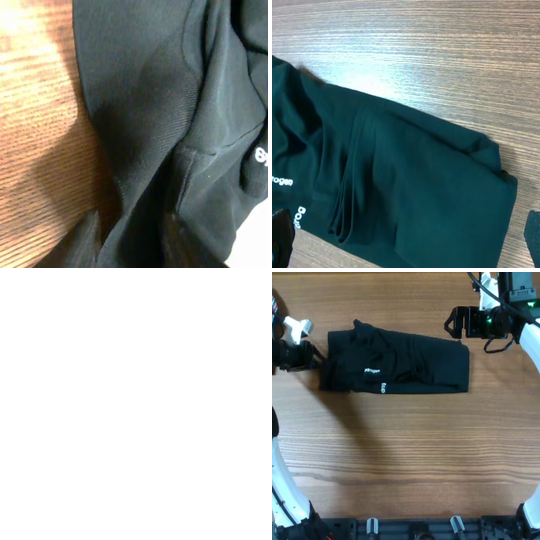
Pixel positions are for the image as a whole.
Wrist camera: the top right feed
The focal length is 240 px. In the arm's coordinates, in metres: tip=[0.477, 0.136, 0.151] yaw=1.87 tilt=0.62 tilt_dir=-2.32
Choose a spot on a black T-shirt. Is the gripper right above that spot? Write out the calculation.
Black T-shirt: pixel (402, 193)
Spot straight below the gripper: (466, 184)
Offset right in the image ≈ -0.067 m
Offset up in the image ≈ -0.013 m
Image right, in the arm's axes = (cos(yaw), sin(yaw)) = (cos(1.87), sin(1.87)) = (-0.295, 0.956)
Image up, in the arm's axes = (-sin(yaw), cos(yaw)) = (-0.956, -0.295)
Move = offset right × image right + offset up × image up = -0.067 × (-0.295, 0.956) + (-0.013) × (-0.956, -0.295) = (0.032, -0.060) m
Goal = tip + move = (0.477, 0.136) + (0.032, -0.060) = (0.509, 0.076) m
Length of the move = √(0.032² + (-0.060)²) = 0.068 m
Lined up (within 0.02 m)? 0.068 ≥ 0.02, so no
